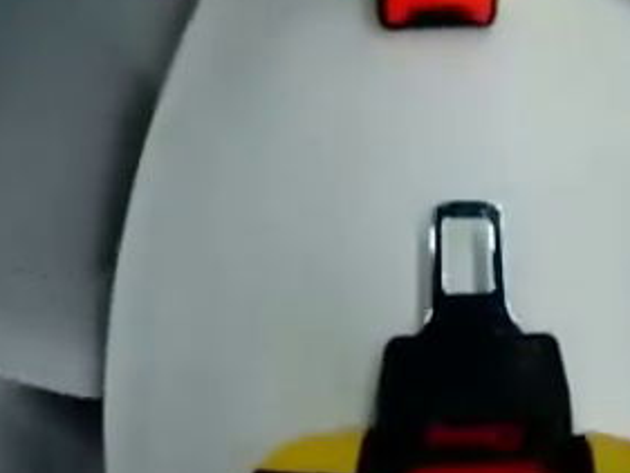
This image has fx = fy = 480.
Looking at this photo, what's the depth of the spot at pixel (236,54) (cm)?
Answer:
~20.7 cm
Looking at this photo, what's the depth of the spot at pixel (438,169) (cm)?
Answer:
~15.9 cm
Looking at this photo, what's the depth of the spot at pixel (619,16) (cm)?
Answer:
~16.8 cm
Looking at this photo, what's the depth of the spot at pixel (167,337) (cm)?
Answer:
~16.0 cm
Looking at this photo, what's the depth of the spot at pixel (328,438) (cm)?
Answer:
~10.3 cm
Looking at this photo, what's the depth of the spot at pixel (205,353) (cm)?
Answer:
~15.4 cm
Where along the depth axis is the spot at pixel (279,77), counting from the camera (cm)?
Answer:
~19.4 cm
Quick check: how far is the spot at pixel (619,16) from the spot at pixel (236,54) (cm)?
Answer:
~17.9 cm
